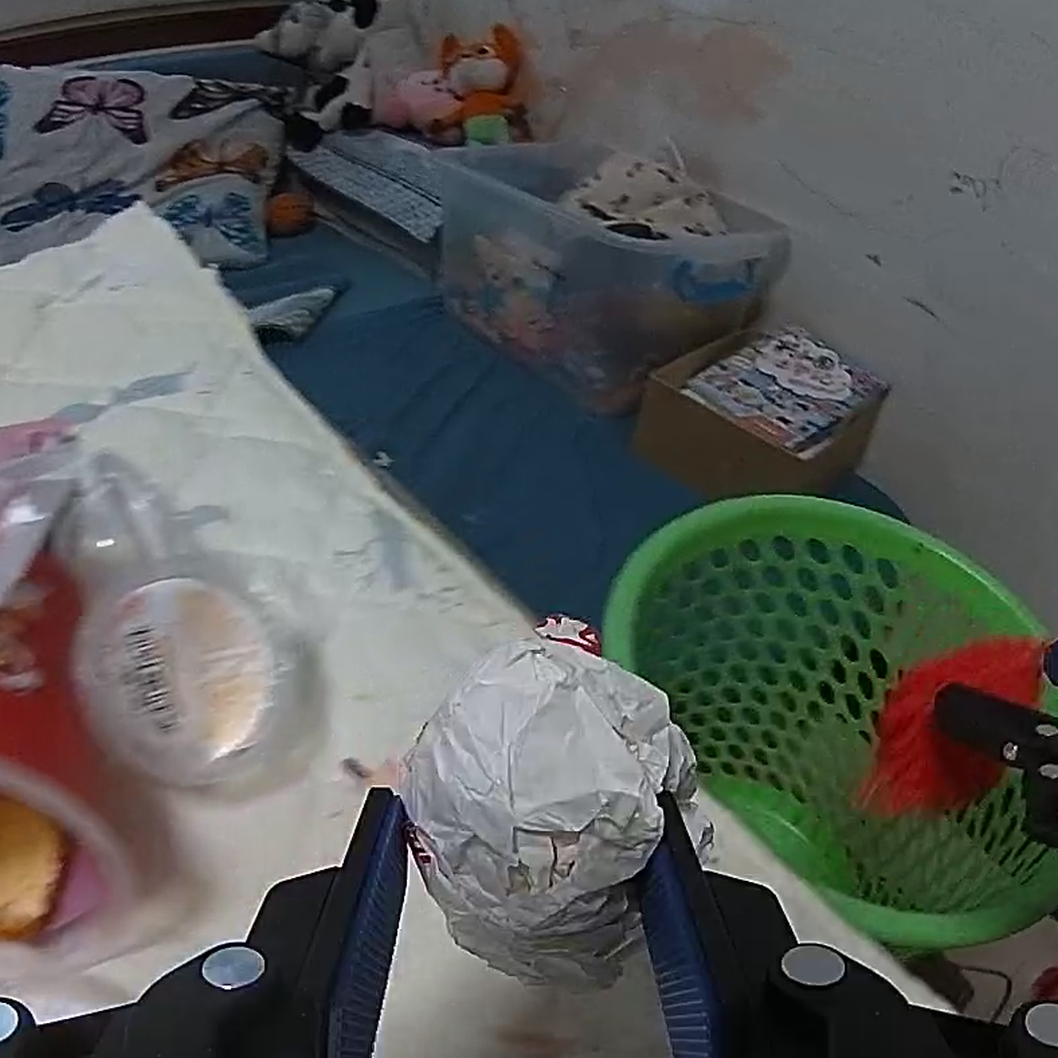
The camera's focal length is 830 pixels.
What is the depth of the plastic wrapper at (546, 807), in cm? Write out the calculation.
Physical size ≈ 3.6 cm
Edge pixels: (431, 718), (635, 876)
Size in pixels = √((635 − 431)² + (876 − 718)²) = 258 px
Depth = focal length × physical size / size in pixels = 830 × 3.6 / 258 = 11.6 cm
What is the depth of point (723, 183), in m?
1.02
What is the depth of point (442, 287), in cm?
114.5
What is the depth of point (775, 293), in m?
1.03
